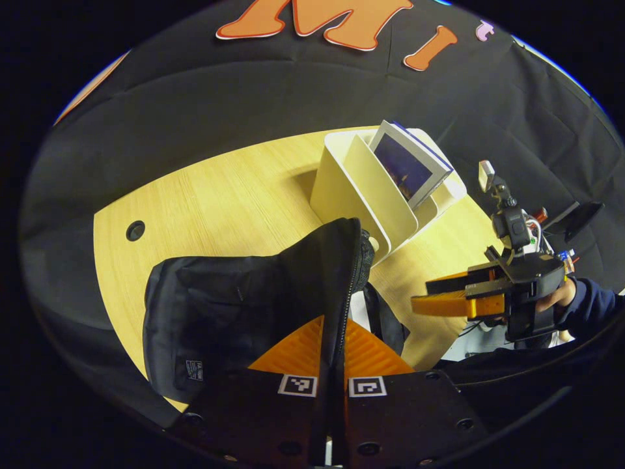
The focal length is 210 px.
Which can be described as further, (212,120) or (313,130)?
(313,130)

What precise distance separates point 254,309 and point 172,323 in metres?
0.15

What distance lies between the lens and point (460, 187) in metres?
0.46

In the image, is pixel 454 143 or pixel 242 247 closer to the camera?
pixel 242 247

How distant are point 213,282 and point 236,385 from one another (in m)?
0.29

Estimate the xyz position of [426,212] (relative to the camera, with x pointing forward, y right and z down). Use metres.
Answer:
(0.407, 0.249, -0.058)

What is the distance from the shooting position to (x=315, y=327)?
0.12 m

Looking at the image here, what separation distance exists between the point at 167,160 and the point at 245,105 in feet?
0.83

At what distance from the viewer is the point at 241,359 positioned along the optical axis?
0.25 meters

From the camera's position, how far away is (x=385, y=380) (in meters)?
0.06

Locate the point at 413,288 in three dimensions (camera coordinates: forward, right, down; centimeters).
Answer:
(41.9, 22.9, 14.1)

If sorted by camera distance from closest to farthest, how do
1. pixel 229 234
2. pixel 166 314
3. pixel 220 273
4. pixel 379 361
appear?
pixel 379 361 < pixel 166 314 < pixel 220 273 < pixel 229 234

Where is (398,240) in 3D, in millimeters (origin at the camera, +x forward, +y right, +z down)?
(402, 177, 14)

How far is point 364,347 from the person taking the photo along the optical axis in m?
0.09

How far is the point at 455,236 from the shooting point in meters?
0.53

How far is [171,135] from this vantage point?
13.92 inches

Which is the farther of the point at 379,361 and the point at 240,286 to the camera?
the point at 240,286

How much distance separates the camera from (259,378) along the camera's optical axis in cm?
6.3

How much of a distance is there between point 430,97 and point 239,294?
3.114 feet

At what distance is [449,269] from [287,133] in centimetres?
66.4

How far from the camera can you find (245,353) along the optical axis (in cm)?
26.2

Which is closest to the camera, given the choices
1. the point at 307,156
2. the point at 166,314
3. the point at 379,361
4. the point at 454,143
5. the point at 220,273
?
the point at 379,361

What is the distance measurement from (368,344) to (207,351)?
0.932 feet
